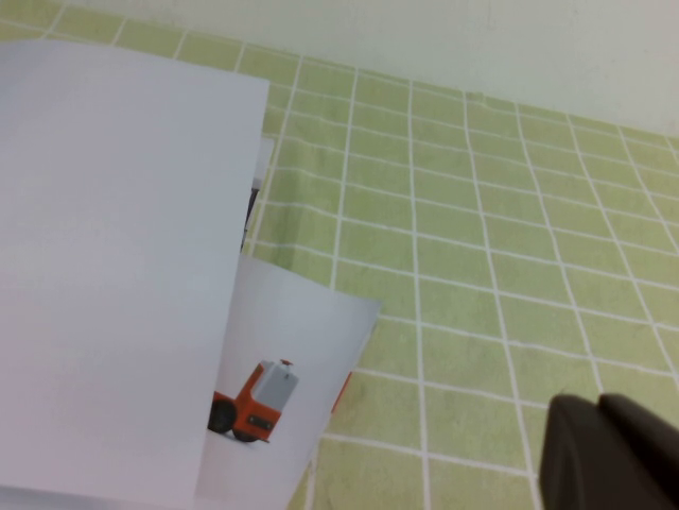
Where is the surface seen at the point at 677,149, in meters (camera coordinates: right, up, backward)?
(0.293, 0.103, -0.559)

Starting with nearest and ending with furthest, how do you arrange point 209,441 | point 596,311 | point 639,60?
point 209,441 → point 596,311 → point 639,60

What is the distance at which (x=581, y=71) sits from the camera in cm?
52.8

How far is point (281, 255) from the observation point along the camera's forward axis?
13.95 inches

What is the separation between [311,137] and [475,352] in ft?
0.65

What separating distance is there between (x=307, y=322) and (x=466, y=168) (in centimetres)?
20.4

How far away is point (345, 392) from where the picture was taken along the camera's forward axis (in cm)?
29.6

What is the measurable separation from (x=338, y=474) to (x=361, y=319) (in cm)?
8.9

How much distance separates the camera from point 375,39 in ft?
1.71

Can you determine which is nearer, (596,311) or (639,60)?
(596,311)

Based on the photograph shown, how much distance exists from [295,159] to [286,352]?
0.16 meters

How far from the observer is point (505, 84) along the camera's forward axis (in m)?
0.54

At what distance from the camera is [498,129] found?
1.694 ft

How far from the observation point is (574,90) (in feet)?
1.77

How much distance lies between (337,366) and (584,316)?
15.8 centimetres

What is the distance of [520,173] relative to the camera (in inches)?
18.65

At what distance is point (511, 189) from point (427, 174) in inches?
2.45

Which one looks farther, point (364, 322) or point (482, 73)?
point (482, 73)

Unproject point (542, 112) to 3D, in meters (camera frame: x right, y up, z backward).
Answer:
(0.177, 0.135, -0.557)

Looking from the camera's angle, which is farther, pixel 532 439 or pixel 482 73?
pixel 482 73

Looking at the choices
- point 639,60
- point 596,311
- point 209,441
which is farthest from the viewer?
point 639,60

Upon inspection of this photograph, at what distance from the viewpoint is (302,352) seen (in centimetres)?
30.6

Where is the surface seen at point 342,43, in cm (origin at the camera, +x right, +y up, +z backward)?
(0.4, 18.3, -52.4)
